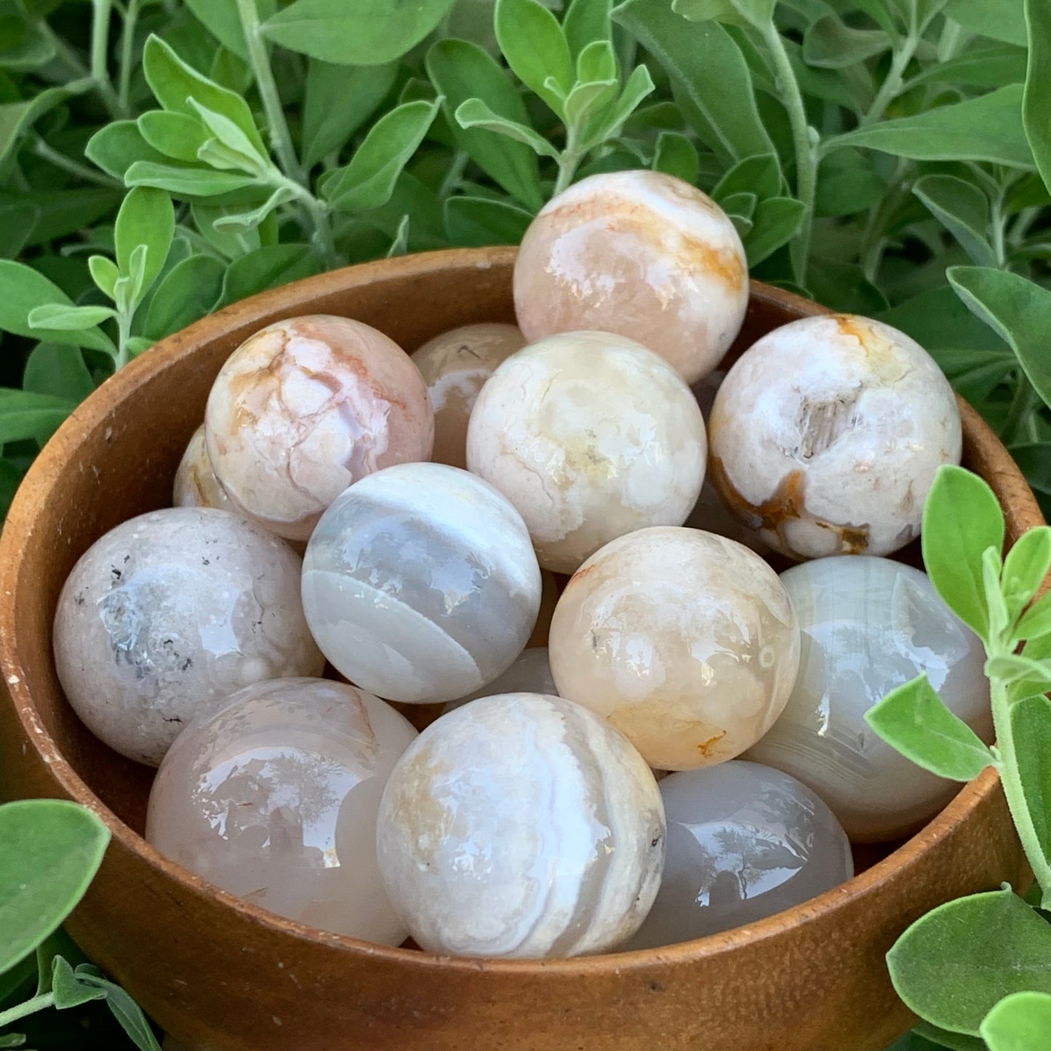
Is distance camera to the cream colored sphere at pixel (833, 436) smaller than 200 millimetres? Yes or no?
No

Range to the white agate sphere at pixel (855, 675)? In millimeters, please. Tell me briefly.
Depth: 359 millimetres.

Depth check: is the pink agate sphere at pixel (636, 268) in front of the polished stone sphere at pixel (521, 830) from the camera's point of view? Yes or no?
No

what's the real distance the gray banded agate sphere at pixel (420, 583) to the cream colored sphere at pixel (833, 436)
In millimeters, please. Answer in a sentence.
It's about 90 millimetres.

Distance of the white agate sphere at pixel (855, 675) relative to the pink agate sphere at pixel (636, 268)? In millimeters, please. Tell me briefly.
Looks like 99 millimetres.

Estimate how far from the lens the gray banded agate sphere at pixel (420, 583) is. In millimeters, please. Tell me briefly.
347 millimetres.

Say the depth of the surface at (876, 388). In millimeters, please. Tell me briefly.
Close to 376 millimetres.

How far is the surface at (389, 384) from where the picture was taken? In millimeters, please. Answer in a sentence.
The camera is 383 millimetres from the surface at (389, 384).

